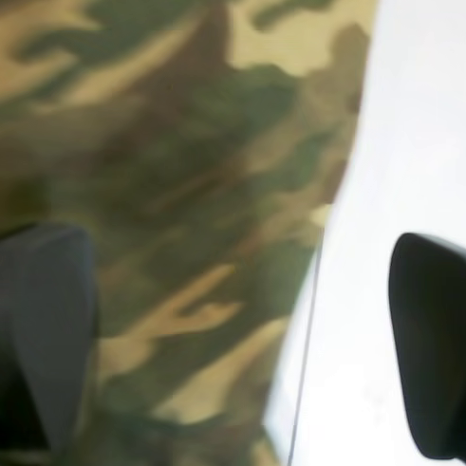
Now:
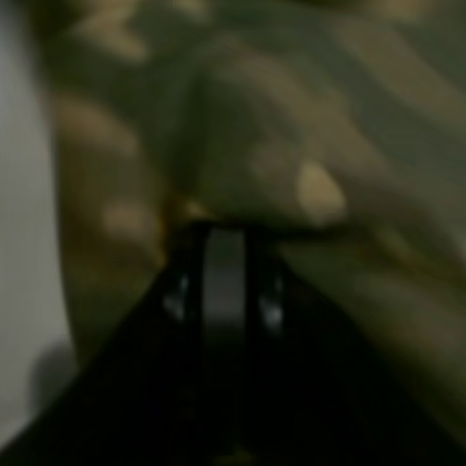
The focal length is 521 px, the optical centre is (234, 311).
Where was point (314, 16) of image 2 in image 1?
out of view
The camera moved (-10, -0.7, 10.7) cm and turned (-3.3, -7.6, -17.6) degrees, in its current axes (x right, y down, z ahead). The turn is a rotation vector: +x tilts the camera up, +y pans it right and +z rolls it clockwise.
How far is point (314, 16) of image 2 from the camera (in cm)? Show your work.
Same point in image 1: out of view, so can't triangulate
Depth by eye ≈ 9.9 cm
